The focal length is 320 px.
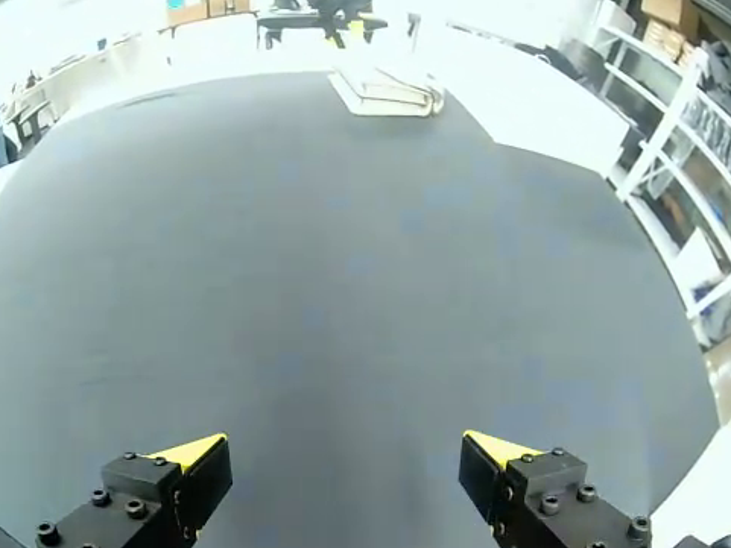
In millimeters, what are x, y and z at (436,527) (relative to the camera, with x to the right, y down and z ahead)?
(52, 166, 162)

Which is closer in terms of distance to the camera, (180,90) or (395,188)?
(395,188)

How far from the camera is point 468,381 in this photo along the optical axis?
0.759ft

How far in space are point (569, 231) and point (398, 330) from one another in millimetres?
308

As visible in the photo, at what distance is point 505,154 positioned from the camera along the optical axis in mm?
475

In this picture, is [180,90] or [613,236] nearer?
[613,236]

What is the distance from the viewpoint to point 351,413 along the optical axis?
204 millimetres

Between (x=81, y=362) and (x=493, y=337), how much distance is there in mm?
357

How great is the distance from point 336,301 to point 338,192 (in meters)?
0.139

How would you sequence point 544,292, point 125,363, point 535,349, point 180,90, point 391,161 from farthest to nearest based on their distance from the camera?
point 180,90
point 391,161
point 544,292
point 535,349
point 125,363

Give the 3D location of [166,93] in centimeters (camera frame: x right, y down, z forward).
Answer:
(-40.5, -40.5, 51.0)

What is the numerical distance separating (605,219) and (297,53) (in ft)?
2.620

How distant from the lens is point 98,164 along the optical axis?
1.138ft

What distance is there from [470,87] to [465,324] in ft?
1.708

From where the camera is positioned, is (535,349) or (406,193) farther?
(406,193)

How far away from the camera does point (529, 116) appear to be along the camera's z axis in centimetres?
45.8

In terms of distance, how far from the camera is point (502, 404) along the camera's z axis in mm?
223

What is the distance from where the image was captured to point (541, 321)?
0.916 ft

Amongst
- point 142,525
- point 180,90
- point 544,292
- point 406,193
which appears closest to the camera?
point 142,525

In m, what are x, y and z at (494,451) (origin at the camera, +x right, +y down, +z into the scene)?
(0.044, 0.056, 0.087)

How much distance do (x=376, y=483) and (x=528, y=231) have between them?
1.067 ft

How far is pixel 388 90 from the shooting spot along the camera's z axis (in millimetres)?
465

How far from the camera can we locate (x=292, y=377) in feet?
0.701
